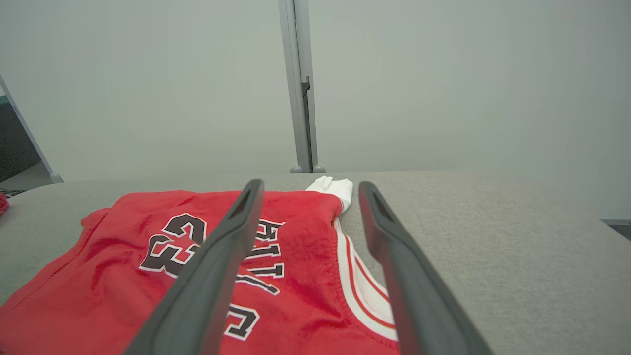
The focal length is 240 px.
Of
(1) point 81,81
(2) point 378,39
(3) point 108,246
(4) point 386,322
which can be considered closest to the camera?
(4) point 386,322

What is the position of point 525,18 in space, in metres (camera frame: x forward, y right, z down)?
(0.510, 0.470, -0.349)

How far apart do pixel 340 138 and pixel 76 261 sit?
591mm

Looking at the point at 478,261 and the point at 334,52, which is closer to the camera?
the point at 478,261

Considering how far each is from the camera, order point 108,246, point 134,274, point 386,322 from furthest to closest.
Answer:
point 108,246 > point 134,274 > point 386,322

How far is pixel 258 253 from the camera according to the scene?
9.15 inches

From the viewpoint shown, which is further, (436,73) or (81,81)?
(81,81)

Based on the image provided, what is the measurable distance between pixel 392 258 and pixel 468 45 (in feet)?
2.191

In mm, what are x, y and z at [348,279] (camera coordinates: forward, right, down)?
(194, 27, 84)

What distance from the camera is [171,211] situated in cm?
29.1

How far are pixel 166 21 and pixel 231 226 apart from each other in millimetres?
758

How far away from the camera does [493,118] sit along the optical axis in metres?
0.615

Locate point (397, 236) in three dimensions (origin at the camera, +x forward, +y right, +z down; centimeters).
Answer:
(7.8, 2.7, 2.0)

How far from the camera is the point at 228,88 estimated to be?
66.7 centimetres

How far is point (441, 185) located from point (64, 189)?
2.364ft

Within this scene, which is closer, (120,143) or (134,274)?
(134,274)

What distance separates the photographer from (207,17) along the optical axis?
1.943 feet

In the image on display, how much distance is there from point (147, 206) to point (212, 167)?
0.501 metres

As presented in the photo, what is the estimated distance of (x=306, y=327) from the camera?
0.166m

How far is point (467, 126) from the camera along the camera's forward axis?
63.3 centimetres

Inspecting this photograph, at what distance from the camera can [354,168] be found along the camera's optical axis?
731 millimetres

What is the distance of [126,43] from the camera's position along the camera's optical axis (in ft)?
2.101

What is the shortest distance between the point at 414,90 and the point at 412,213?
0.425m
